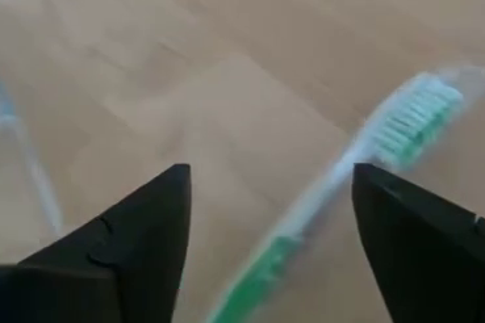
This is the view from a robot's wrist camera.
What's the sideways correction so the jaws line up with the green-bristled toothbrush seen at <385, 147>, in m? Looks like 0.033 m to the right.
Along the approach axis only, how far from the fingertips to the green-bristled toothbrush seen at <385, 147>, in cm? Roughly 1.3 cm ahead of the tips.
